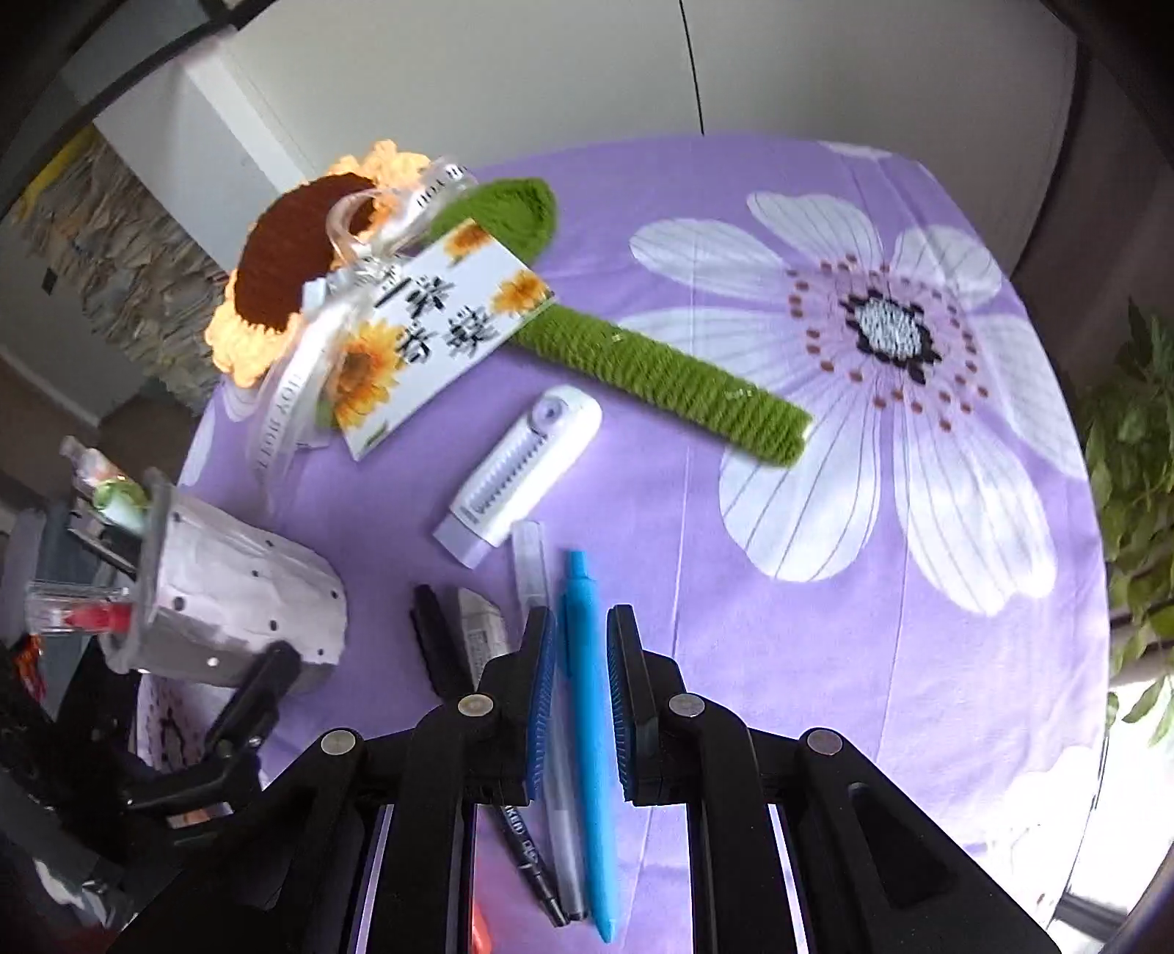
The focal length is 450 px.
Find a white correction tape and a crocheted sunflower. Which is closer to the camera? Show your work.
White correction tape: pixel (522, 463), depth ≈ 16.4 cm
Crocheted sunflower: pixel (309, 250), depth ≈ 20.6 cm
Compare the depths: 16.4 < 20.6
Closer: white correction tape
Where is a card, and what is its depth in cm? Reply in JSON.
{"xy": [441, 331], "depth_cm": 18.0}
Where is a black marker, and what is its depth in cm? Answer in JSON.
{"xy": [441, 646], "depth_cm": 15.1}
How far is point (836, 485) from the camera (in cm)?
14.6
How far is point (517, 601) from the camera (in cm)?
15.9
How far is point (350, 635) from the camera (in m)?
0.170
